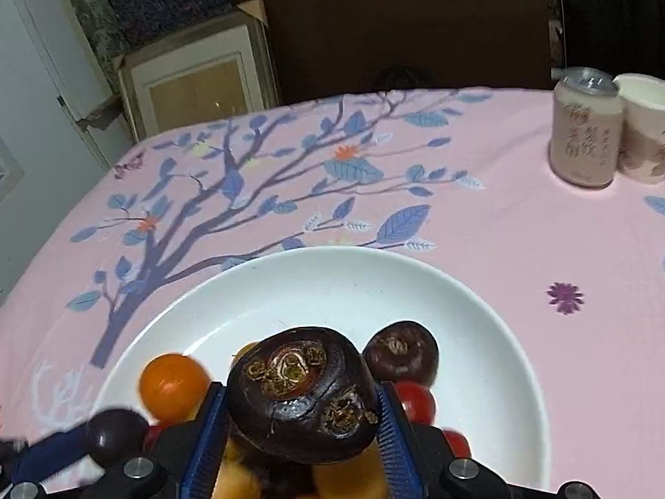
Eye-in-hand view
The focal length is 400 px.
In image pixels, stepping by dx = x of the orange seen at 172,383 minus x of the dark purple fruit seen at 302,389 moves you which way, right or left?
left

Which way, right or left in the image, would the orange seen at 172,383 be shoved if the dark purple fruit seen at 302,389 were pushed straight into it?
left

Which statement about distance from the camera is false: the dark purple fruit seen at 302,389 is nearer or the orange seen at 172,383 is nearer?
the orange is nearer

